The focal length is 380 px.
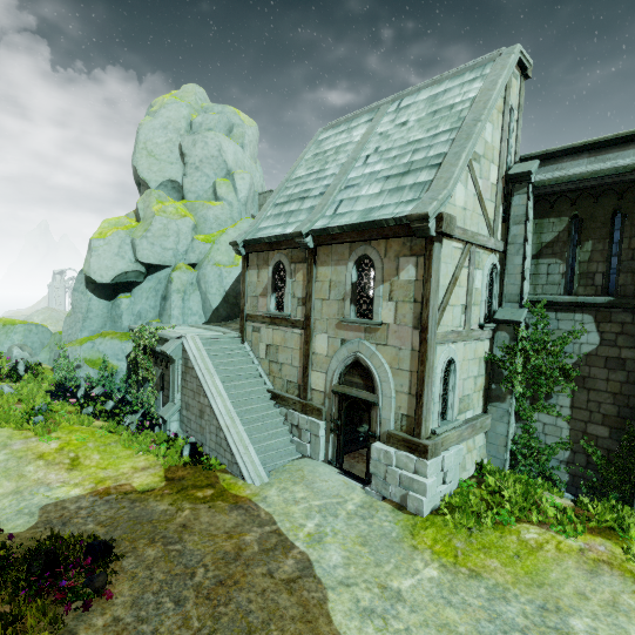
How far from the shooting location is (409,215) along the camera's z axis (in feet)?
30.5

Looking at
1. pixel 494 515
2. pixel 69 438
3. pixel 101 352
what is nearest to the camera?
pixel 494 515

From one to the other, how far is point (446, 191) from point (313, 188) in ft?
20.6

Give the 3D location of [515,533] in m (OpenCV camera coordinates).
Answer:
(4.54, 4.98, 8.90)

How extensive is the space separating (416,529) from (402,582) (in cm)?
183

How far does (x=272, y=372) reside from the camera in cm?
1423

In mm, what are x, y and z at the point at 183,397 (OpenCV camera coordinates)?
(-5013, 2972, 13696)

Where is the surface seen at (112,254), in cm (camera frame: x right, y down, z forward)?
(-1085, -334, 1920)

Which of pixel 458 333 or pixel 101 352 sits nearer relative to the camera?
pixel 458 333

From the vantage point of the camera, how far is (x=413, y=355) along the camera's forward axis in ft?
32.8

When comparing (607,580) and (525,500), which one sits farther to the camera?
(525,500)

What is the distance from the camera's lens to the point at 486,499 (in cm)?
1021

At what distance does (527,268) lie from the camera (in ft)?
40.2

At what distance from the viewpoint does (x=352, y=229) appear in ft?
36.3

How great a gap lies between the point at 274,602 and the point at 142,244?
17.7m

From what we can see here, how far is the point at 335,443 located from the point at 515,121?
39.8 feet

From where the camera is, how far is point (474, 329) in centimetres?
1166

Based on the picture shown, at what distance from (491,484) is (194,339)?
10.7 m

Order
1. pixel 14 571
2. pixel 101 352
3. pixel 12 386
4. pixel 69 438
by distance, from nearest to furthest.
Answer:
pixel 14 571
pixel 69 438
pixel 12 386
pixel 101 352

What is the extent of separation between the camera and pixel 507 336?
12234 millimetres

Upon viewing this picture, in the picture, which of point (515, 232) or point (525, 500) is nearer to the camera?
point (525, 500)

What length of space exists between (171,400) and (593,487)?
13692mm

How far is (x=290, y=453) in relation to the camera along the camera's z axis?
41.1 feet
